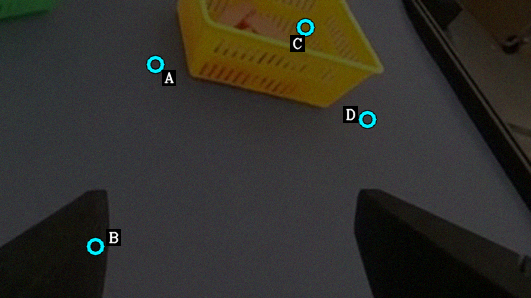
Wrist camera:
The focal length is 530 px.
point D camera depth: 46.5 centimetres
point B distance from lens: 8.8 centimetres
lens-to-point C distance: 47.9 centimetres
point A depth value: 37.3 centimetres
